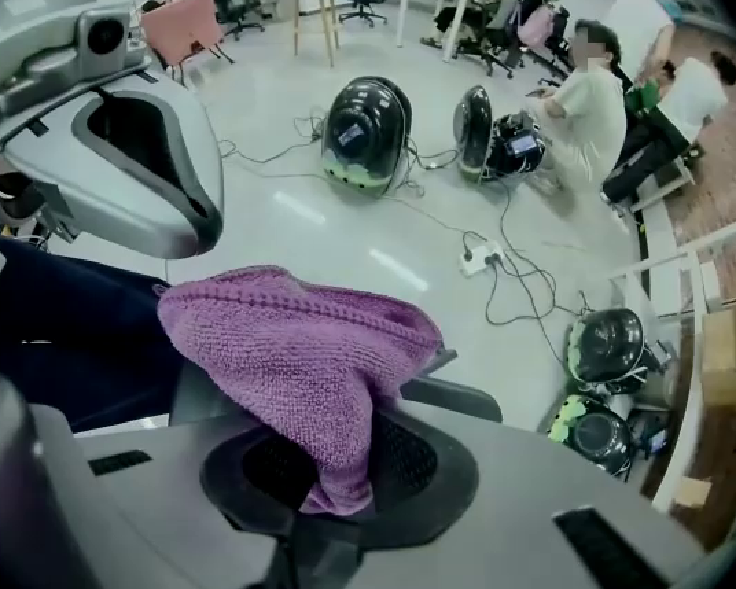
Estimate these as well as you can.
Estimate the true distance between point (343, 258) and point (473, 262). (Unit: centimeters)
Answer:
Around 52.8 cm, point to point.
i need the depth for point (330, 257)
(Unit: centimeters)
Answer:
Approximately 79.3 cm.
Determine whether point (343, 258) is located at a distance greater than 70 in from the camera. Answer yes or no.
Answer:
No
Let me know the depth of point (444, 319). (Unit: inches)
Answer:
I'd say 31.0 in.
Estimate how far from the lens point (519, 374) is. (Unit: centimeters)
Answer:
It's 77.2 cm away.
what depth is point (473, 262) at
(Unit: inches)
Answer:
Maybe 32.0 in.
